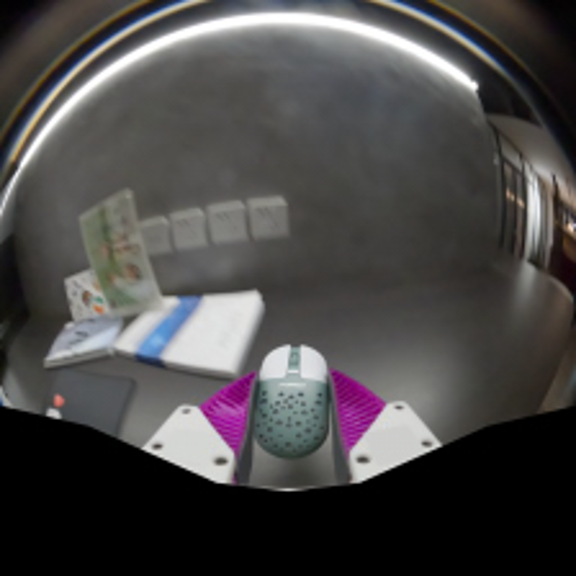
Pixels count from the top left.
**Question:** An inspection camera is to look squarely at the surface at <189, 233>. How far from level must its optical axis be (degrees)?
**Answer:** approximately 0°

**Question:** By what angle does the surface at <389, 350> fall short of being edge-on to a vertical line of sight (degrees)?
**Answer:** approximately 90°

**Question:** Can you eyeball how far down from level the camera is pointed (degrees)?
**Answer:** approximately 26°

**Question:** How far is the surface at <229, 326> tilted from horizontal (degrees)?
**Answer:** approximately 5°

